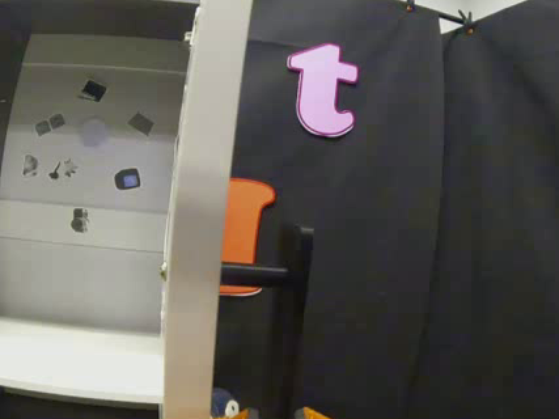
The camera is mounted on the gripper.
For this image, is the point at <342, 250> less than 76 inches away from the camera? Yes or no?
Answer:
Yes
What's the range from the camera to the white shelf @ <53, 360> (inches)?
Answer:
Approximately 19.1 inches
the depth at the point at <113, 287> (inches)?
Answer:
Approximately 27.4 inches
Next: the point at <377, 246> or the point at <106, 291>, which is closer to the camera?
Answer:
The point at <106, 291>
